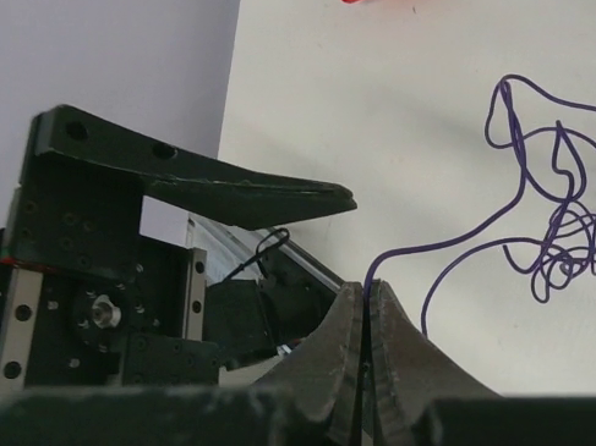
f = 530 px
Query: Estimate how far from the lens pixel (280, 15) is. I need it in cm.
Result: 60.4cm or so.
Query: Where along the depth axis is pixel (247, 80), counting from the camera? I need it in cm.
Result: 67.1cm from the camera.
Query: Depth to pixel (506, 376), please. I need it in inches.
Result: 15.9in, roughly.
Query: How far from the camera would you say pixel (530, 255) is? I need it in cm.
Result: Its depth is about 37.7cm.
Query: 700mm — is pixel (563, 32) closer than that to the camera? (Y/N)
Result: Y
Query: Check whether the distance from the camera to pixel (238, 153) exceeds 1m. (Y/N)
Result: N
